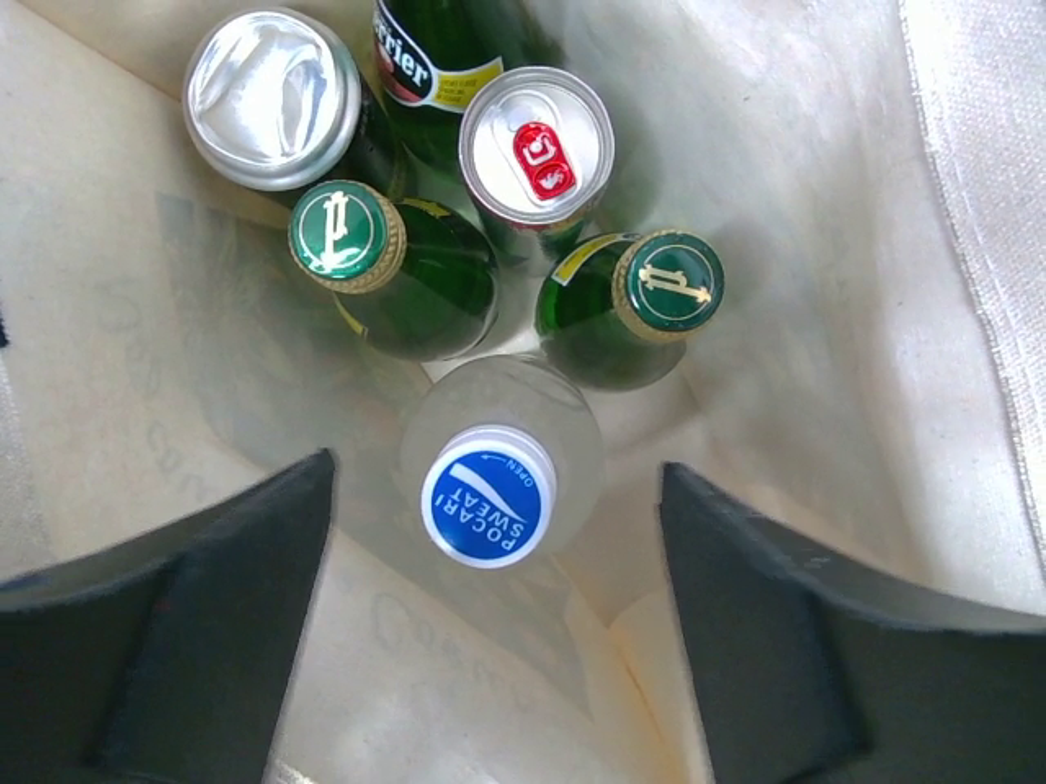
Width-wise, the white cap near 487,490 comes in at 3 cm.
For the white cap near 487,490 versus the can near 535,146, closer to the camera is the white cap.
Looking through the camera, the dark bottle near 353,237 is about 16 cm away.
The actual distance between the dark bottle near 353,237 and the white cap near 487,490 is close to 7 cm.
